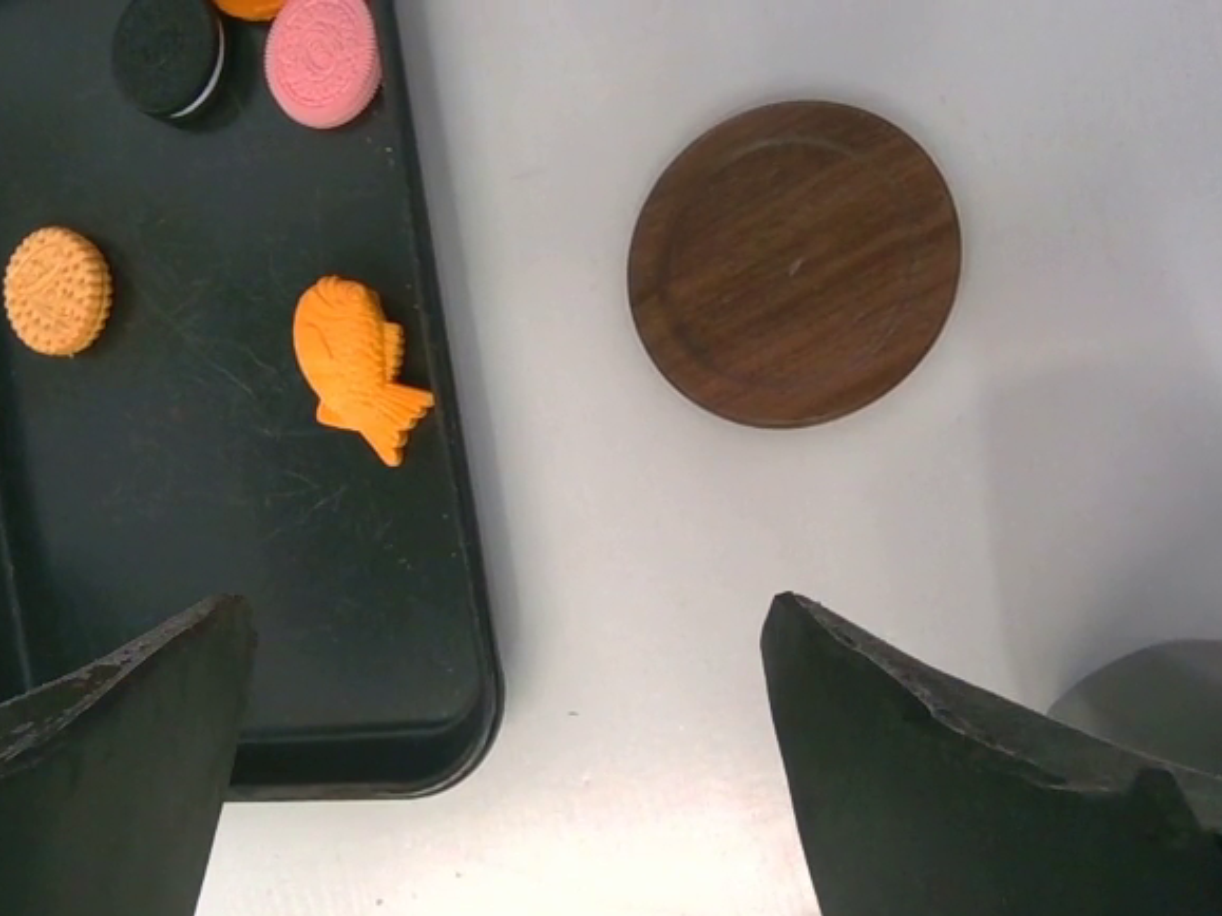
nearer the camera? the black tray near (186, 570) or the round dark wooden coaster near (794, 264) round dark wooden coaster
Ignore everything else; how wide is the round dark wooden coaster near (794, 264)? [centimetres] 8.8
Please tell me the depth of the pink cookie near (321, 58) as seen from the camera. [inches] 11.6
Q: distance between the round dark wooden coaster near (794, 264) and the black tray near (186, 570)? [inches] 9.4
